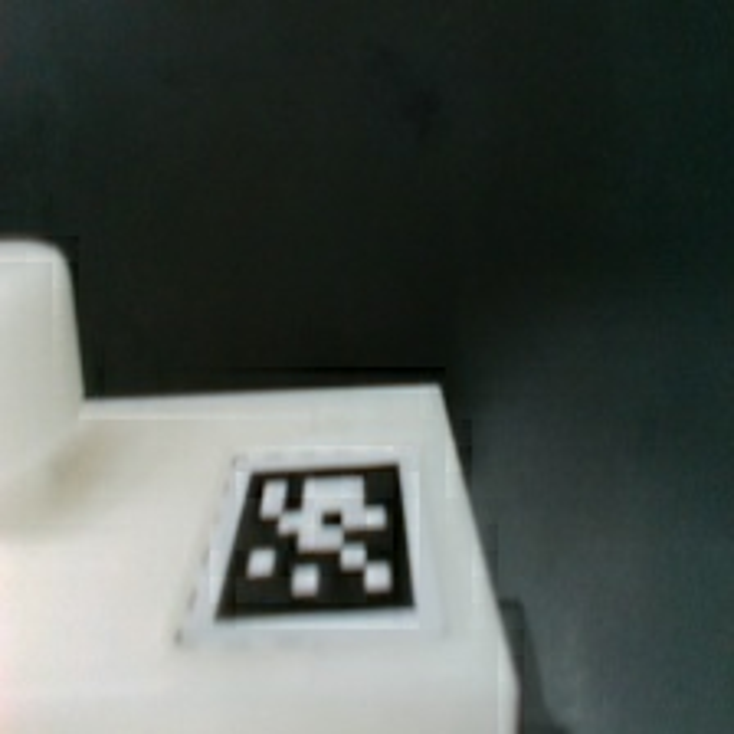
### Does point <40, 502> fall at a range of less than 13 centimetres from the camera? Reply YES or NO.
YES

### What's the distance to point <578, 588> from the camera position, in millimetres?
106 millimetres

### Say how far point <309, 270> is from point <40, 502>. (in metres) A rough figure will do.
0.05 metres

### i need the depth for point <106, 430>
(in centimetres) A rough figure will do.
8 centimetres

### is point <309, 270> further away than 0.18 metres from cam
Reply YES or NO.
NO

